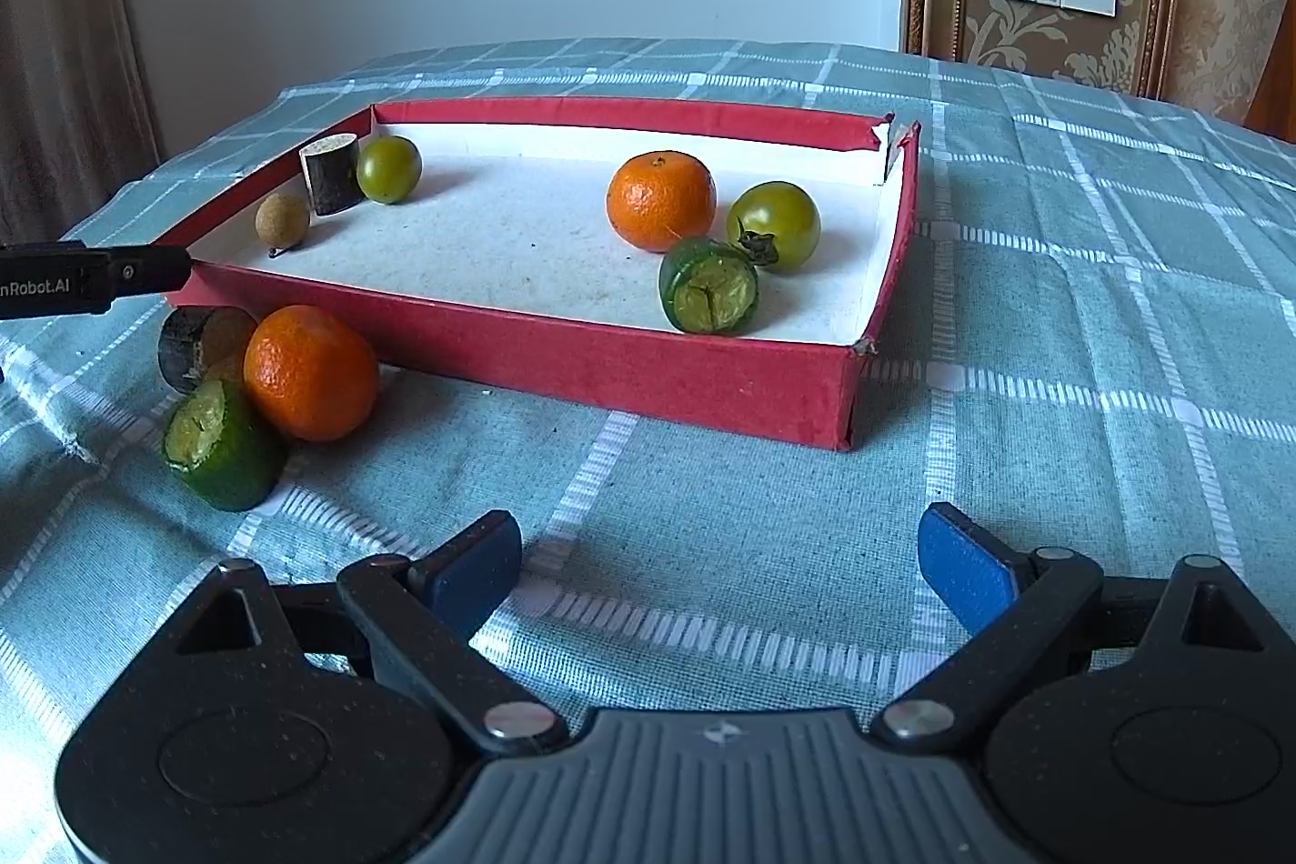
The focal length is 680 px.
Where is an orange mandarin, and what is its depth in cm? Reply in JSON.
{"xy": [662, 202], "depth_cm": 24.5}
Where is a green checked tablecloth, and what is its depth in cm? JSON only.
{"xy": [1138, 388], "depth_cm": 19.6}
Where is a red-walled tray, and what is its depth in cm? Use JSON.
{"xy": [637, 379], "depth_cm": 18.1}
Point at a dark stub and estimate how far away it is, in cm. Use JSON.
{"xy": [201, 338], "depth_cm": 17.7}
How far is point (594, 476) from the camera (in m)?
0.174
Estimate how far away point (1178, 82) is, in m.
0.801
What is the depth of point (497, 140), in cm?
35.0
